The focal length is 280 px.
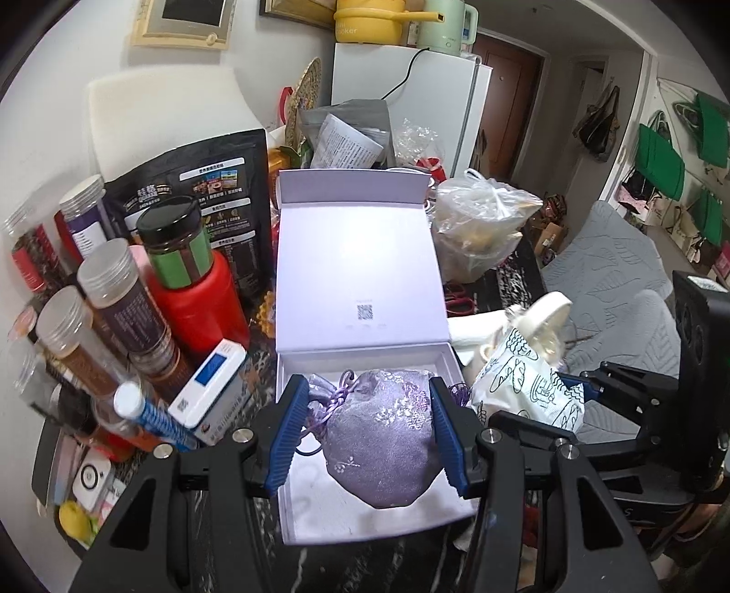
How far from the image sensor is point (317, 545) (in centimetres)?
22.3

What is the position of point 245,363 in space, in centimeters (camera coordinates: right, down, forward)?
(-14.0, 6.5, 30.7)

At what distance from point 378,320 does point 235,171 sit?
264 millimetres

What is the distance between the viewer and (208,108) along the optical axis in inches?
13.82

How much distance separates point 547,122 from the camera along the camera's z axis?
6.943 feet

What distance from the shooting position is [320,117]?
1.526 feet

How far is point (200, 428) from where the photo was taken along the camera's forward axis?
25.1 cm

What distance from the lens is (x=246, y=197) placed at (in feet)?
1.045

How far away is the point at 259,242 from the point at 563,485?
1.326 ft

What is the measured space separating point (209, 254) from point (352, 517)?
0.326 metres

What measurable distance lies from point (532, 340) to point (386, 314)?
0.181 meters

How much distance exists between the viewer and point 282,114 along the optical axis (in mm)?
637

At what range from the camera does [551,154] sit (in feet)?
6.945

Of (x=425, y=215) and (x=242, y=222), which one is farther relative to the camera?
(x=425, y=215)

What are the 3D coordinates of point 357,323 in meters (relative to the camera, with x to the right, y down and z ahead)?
(-0.008, 0.018, 0.346)

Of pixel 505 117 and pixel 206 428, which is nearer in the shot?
pixel 206 428

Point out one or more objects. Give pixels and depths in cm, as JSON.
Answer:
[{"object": "open box lid", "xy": [360, 268], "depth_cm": 37.0}]

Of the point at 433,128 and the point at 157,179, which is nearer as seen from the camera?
the point at 157,179
